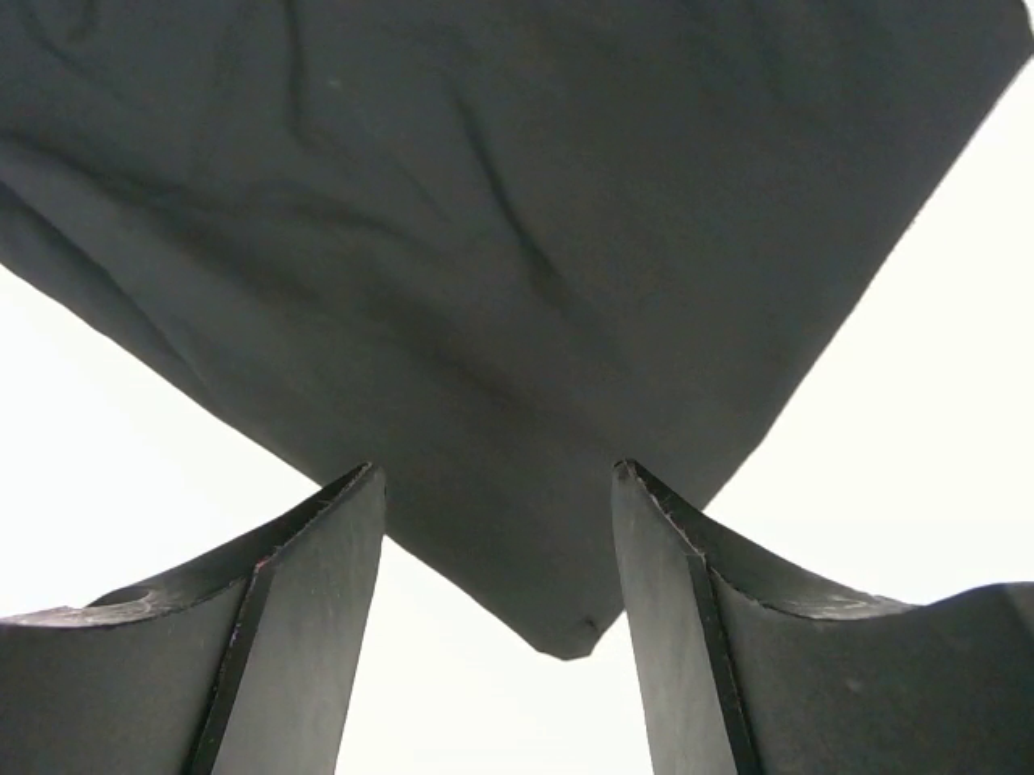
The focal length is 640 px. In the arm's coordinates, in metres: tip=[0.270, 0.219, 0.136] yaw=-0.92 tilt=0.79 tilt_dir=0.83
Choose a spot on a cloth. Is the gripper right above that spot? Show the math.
Cloth: at (485, 242)
Going straight down, the gripper lands at: (553, 415)
Gap right in the picture ≈ -0.024 m
Gap up in the picture ≈ 0.066 m
Picture right, in the arm's axes = (cos(yaw), sin(yaw)) = (cos(-0.92), sin(-0.92)) = (0.606, -0.796)
Picture up, in the arm's axes = (-sin(yaw), cos(yaw)) = (0.796, 0.606)
Move = gap right * picture right + gap up * picture up = -0.024 * (0.606, -0.796) + 0.066 * (0.796, 0.606) = (0.038, 0.059) m
Target = tip + move = (0.270, 0.219) + (0.038, 0.059) = (0.308, 0.278) m
Length of the move = sqrt(0.038^2 + 0.059^2) = 0.070 m
Lined up (within 0.02 m)? 0.070 >= 0.02, so no
